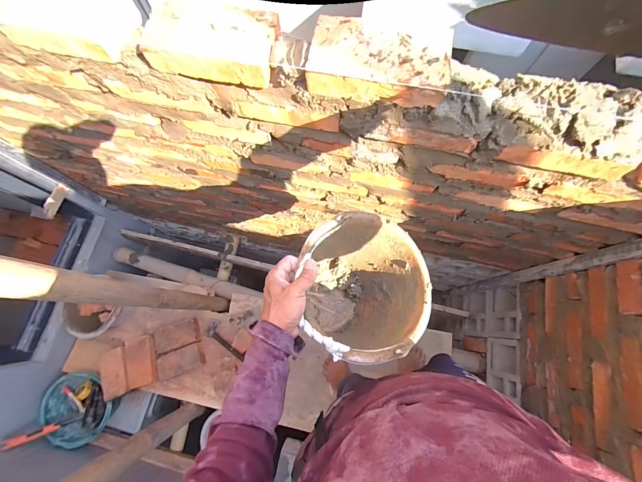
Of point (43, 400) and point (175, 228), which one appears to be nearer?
point (43, 400)

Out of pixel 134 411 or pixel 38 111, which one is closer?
pixel 38 111

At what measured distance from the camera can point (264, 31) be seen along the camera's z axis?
0.421 metres

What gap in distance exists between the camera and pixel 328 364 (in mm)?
1217

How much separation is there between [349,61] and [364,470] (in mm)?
453

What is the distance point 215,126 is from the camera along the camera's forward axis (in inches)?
22.99

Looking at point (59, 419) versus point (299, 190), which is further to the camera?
point (59, 419)

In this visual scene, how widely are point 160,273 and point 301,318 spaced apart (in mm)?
1385

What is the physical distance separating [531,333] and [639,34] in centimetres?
92.6

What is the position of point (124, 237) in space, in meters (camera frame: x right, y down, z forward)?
(-1.014, -0.019, 1.494)

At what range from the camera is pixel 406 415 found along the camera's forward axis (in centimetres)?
27.8

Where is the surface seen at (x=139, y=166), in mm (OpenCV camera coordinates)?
(-553, -227, 880)

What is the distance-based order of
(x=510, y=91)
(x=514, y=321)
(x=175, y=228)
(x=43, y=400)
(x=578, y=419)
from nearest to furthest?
(x=510, y=91) < (x=578, y=419) < (x=514, y=321) < (x=43, y=400) < (x=175, y=228)

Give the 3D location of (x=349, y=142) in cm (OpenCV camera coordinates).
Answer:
(5.2, -18.0, 54.3)

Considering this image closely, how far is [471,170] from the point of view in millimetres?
536

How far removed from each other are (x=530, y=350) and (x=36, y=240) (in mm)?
2940

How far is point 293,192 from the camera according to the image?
81.4 centimetres

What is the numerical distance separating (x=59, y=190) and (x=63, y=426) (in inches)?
36.39

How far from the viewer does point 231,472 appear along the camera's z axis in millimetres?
304

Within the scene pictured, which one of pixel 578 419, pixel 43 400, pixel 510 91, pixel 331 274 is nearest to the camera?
pixel 510 91

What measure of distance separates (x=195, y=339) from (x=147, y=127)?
0.919 metres

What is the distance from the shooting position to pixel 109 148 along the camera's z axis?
2.627 feet

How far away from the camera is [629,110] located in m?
0.411
